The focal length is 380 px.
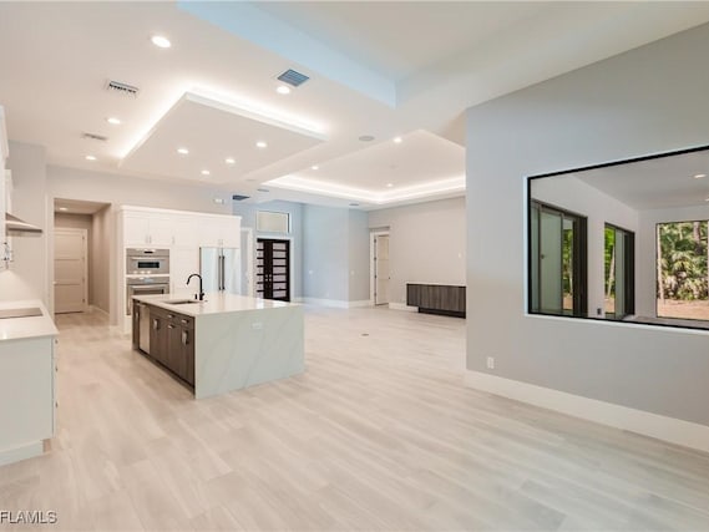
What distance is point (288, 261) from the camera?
39.4 ft

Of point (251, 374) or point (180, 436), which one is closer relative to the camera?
point (180, 436)

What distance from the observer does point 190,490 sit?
2225 mm

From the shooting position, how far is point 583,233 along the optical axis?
11.1ft

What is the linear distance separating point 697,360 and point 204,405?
3.97 meters

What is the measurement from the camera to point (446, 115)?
4.09 meters

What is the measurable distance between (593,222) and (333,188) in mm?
6743

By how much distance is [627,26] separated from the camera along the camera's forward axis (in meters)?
2.54

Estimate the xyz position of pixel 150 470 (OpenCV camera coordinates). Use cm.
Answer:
(-130, 130, 245)

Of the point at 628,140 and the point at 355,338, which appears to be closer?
the point at 628,140

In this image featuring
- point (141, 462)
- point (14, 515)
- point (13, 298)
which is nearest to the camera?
point (14, 515)

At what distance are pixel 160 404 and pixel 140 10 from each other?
3.18 meters

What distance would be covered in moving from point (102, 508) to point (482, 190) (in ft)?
12.5

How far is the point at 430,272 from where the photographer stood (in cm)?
991

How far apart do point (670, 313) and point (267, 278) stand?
10242 mm

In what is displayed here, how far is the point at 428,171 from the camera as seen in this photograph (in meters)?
7.79

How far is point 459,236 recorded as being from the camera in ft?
30.4

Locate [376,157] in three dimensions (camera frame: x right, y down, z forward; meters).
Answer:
(0.41, -1.94, 6.73)

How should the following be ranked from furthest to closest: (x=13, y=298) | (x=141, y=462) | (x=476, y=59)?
(x=13, y=298) → (x=476, y=59) → (x=141, y=462)

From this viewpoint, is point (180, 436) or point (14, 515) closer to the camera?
point (14, 515)

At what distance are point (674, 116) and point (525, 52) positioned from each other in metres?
1.18

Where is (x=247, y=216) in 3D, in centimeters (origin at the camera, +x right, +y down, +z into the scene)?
(-302, -142, 1081)

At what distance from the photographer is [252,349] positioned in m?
4.08
